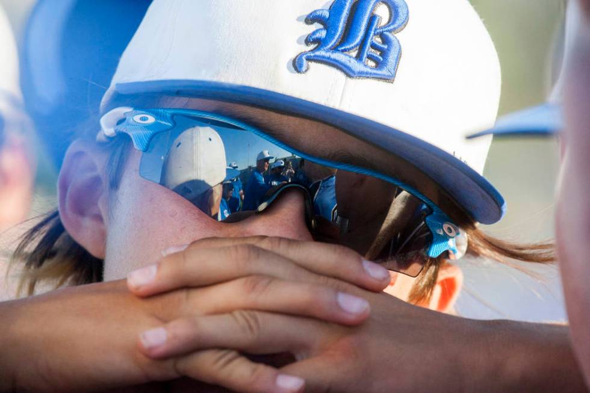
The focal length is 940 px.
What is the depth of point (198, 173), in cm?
32.6
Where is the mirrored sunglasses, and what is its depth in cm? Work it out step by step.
Pixel: (268, 176)
Edge pixels: (103, 119), (464, 248)
Size in the image = √((464 − 103)² + (248 − 119)²) = 383 px
Physical size ≈ 13.5 cm
Distance = focal length × physical size / size in the image = 940 × 13.5 / 383 = 33.1 cm
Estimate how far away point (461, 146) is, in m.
0.356
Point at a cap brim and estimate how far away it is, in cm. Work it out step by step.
Pixel: (353, 124)
Edge pixels: (115, 85), (504, 203)
Size in the image = √((504 − 115)² + (203 − 85)²) = 407 px
Physical size ≈ 15.0 cm
Distance = focal length × physical size / size in the image = 940 × 15.0 / 407 = 34.6 cm
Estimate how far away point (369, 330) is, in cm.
28.0
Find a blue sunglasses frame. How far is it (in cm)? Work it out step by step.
Pixel: (187, 119)
Edge pixels: (103, 116), (458, 227)
Size in the image = √((458 − 103)² + (227 − 116)²) = 372 px
Physical size ≈ 13.3 cm
Distance = focal length × physical size / size in the image = 940 × 13.3 / 372 = 33.6 cm
